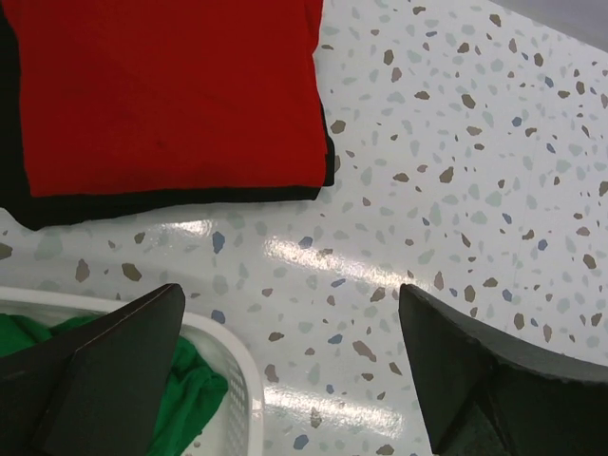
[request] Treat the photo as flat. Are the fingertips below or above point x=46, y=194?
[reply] Below
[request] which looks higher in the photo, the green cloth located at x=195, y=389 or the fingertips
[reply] The fingertips
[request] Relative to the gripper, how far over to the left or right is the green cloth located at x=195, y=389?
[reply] Left by 0.09 m
